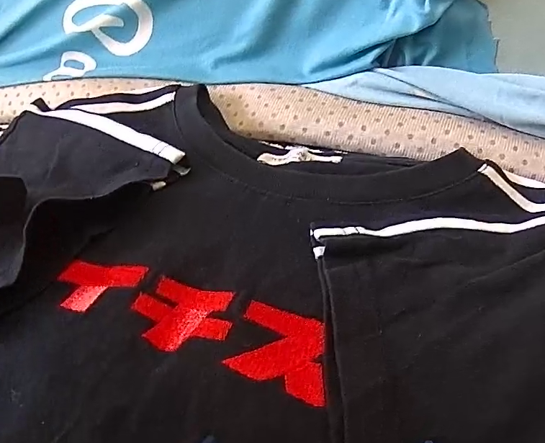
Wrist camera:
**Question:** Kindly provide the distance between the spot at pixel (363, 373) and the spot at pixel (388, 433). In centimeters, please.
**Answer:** 2.2 cm

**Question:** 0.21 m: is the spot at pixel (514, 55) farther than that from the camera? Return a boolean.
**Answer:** True

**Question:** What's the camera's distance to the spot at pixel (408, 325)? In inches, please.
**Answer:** 7.2 in

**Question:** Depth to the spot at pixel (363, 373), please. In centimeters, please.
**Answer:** 16.7 cm

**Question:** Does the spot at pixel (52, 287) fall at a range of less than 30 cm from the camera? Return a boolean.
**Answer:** True

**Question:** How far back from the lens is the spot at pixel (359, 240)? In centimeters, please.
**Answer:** 21.0 cm

